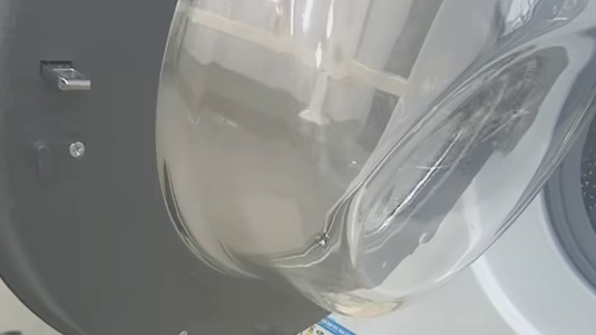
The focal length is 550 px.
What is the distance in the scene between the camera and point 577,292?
571mm

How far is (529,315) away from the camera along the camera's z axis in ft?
1.932

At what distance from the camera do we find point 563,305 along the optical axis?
0.577 meters

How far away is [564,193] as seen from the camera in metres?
0.559

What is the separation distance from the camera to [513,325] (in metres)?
0.585
